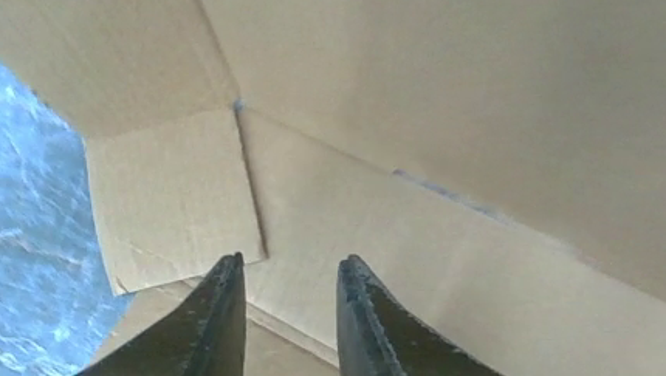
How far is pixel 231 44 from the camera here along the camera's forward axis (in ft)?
0.640

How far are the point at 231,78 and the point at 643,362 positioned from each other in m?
0.152

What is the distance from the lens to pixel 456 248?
21.5cm

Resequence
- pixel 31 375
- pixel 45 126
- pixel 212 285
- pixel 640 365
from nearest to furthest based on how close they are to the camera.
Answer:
pixel 212 285
pixel 640 365
pixel 31 375
pixel 45 126

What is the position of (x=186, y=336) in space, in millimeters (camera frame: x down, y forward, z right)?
(21, 95, -21)

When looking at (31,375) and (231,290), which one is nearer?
(231,290)

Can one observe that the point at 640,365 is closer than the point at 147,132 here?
Yes

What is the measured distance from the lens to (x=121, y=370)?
0.082 m

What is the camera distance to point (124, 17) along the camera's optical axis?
181 millimetres

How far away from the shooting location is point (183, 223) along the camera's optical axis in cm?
22.0

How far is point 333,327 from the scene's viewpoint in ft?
0.693

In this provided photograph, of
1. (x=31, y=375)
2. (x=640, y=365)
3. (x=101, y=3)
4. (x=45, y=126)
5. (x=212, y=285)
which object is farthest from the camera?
(x=45, y=126)

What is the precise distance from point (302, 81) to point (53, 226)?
0.357 ft

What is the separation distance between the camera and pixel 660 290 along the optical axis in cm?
19.7

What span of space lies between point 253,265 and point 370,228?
4.0 cm

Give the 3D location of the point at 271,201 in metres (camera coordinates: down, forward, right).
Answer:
(0.005, 0.222, -0.021)

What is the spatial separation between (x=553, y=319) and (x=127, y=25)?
0.152 m

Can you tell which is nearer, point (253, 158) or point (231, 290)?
point (231, 290)

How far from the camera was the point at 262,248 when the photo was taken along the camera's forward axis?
0.218 meters

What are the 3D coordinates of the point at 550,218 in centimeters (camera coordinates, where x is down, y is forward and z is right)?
(0.9, 19.7, 6.2)

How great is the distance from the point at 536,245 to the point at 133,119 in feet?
0.451

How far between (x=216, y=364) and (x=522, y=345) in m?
0.137

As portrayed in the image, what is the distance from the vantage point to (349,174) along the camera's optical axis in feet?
0.726
